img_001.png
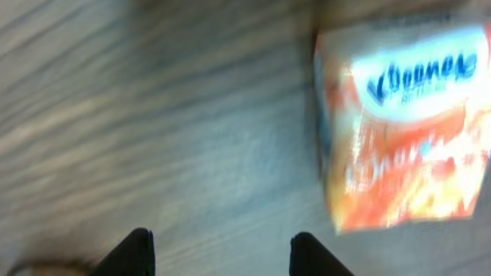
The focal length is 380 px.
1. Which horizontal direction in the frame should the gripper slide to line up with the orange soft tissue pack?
right
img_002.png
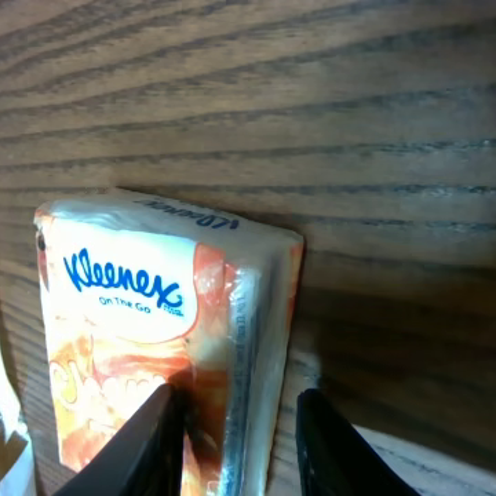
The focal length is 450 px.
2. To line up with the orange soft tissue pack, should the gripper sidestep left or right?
left
